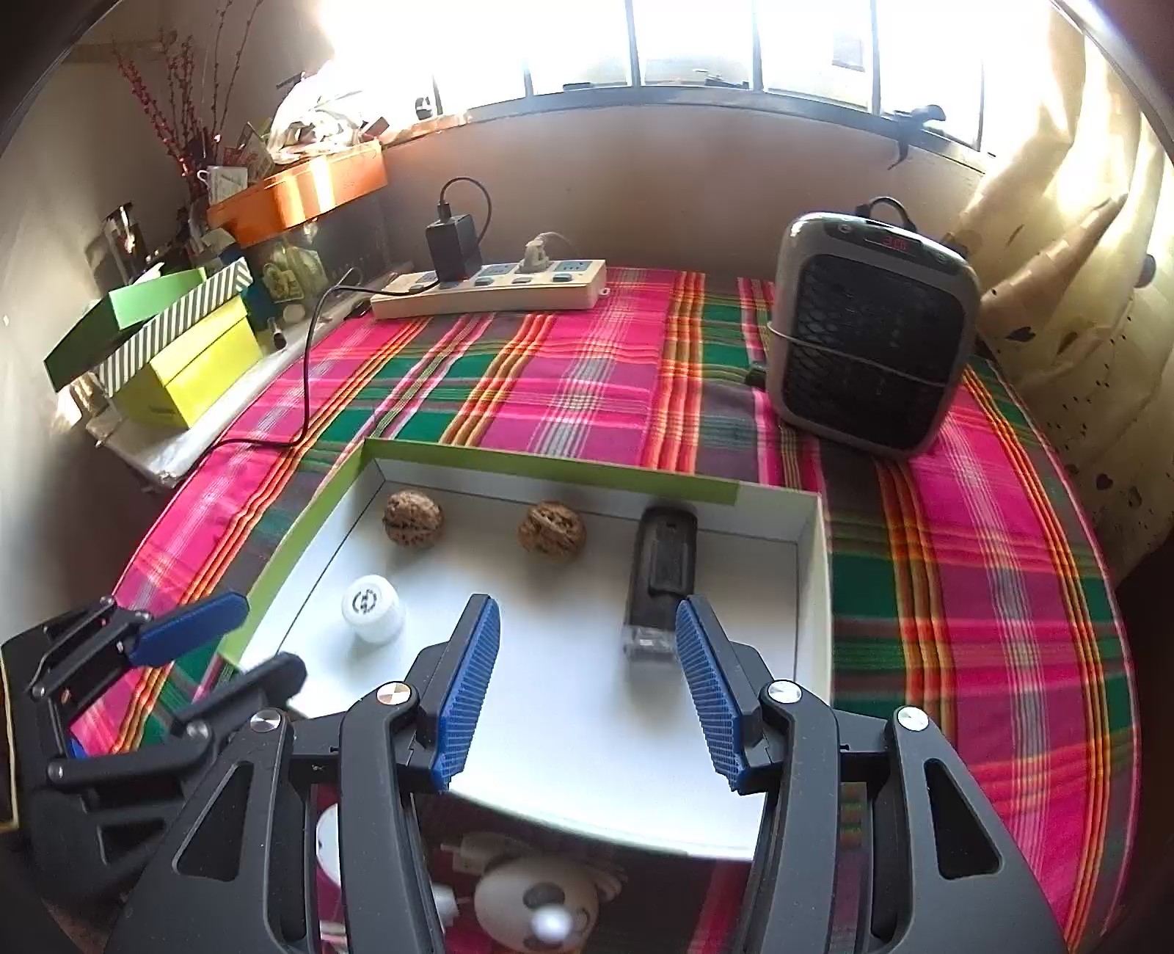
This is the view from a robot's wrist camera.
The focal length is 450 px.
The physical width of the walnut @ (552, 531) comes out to 1 in.
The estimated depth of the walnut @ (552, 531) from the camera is 8 in.
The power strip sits 15 in from the camera.
